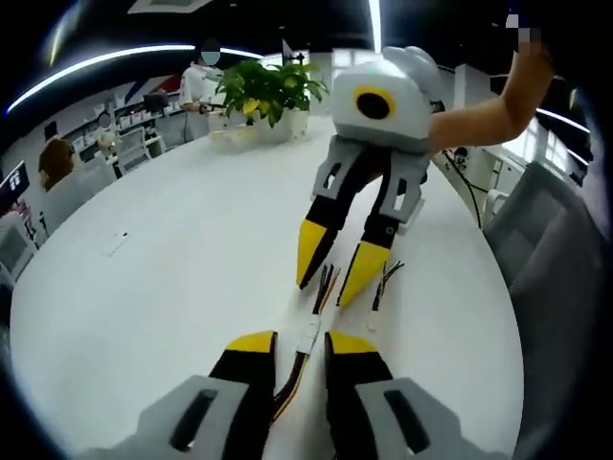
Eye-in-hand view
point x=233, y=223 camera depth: 10.6 inches.
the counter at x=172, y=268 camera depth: 7.9 inches.
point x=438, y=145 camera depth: 6.9 inches.
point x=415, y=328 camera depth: 5.7 inches.
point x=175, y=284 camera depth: 7.2 inches.
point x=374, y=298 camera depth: 6.8 inches.
